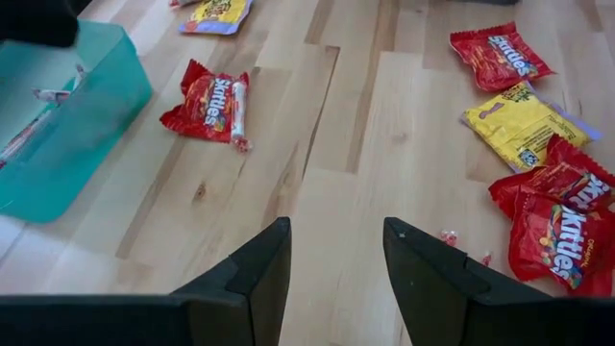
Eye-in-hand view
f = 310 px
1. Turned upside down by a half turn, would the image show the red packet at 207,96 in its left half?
no
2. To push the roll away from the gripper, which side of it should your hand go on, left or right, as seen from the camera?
right
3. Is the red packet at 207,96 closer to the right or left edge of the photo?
left
